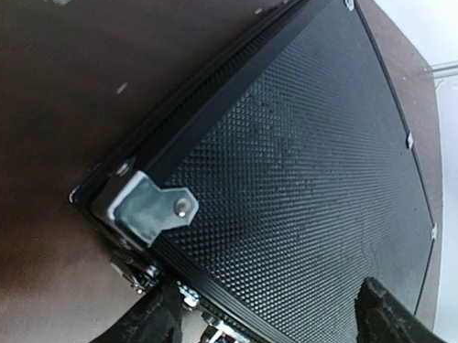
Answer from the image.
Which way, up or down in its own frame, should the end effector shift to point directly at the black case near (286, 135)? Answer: Up.
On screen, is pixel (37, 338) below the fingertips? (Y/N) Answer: Y.
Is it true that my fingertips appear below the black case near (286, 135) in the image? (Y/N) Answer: Y.
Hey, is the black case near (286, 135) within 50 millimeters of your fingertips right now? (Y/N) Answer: N.
